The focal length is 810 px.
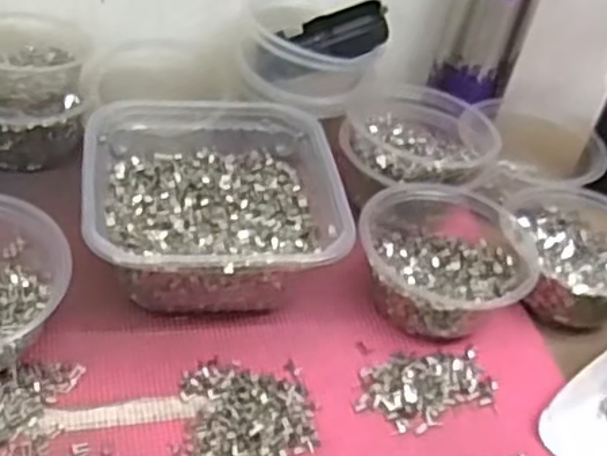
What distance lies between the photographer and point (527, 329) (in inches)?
23.13

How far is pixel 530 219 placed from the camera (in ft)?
2.055

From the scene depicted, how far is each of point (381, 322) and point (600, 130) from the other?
0.275 meters

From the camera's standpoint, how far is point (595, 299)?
0.573 metres

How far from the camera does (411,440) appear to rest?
0.501 m

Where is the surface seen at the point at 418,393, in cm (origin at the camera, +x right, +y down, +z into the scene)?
(7.1, 10.3, 52.1)

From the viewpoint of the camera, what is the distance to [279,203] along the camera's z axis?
595 millimetres

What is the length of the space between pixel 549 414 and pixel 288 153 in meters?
0.251

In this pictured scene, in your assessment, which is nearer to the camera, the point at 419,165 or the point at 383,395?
the point at 383,395

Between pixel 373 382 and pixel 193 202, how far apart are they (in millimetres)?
183

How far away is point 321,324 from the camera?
21.91 inches

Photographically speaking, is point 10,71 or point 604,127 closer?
point 10,71

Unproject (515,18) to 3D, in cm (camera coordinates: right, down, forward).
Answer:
(17.5, -17.5, 69.2)

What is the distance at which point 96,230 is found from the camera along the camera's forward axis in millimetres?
491

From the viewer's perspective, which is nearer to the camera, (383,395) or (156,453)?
(156,453)

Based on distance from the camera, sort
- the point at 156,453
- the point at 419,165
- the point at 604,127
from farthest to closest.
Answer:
the point at 604,127 > the point at 419,165 > the point at 156,453

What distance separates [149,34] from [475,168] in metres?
0.292

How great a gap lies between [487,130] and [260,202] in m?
0.195

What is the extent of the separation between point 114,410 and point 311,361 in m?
0.132

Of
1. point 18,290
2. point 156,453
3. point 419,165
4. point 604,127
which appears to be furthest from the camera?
point 604,127

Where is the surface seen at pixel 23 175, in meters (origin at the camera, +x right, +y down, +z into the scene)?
(-0.225, -0.042, 0.629)

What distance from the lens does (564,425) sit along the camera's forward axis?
1.728 ft

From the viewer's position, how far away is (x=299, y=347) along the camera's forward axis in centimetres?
53.9
